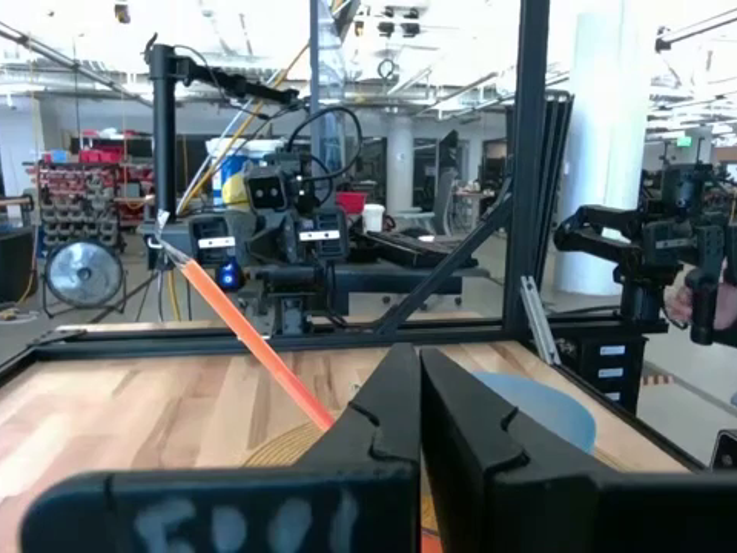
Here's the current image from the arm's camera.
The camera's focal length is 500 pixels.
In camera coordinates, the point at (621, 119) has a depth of 3.3 metres.
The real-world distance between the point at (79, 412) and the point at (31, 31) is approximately 4.0 metres.
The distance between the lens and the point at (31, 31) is 3.4 metres.
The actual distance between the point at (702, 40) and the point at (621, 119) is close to 1.0 metres.
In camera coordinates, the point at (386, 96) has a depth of 3.7 metres.
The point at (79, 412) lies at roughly 0.4 metres from the camera.
